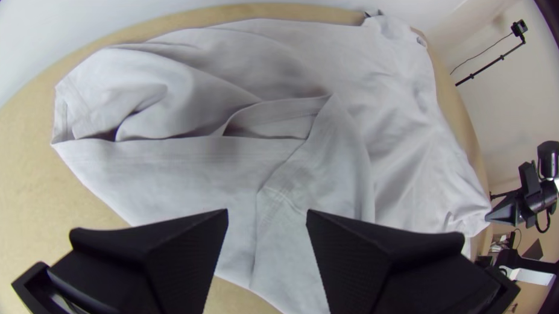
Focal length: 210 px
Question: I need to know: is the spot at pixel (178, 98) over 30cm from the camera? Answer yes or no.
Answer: no

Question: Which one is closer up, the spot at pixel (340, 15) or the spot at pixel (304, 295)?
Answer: the spot at pixel (304, 295)

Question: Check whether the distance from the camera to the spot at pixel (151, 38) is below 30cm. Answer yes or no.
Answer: yes

